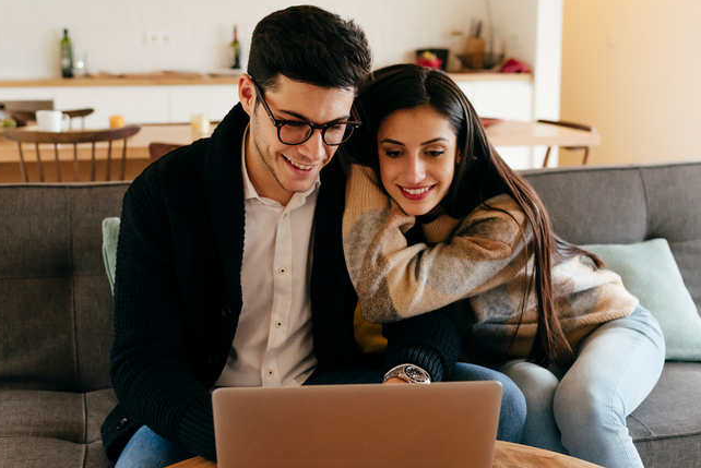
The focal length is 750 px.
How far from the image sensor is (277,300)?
135 cm

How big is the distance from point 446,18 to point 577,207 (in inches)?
147

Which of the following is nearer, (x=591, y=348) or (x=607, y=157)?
(x=591, y=348)

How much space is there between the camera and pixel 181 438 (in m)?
1.09

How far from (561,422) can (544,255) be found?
33cm

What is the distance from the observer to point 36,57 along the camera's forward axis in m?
4.76

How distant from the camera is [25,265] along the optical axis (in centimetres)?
165

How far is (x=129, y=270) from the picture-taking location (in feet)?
4.13

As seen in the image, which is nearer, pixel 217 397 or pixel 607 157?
pixel 217 397

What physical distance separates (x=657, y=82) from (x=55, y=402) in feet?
15.2

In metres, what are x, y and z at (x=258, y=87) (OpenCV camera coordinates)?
(-0.15, -0.24, 1.21)

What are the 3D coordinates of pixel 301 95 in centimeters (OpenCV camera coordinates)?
(-8, -22, 116)

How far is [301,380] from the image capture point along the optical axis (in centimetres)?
141

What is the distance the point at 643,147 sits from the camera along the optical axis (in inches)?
207

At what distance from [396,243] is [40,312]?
0.82 metres

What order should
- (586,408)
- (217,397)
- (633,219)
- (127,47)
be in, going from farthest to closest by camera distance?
(127,47) → (633,219) → (586,408) → (217,397)

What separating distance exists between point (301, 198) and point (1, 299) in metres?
0.74

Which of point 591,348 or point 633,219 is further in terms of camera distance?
point 633,219

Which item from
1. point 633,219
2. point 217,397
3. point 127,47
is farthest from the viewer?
point 127,47

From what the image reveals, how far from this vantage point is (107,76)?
183 inches

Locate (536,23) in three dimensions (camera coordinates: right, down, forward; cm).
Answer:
(120, -136, 478)

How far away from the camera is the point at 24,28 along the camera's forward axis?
471 cm

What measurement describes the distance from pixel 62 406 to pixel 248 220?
609 millimetres
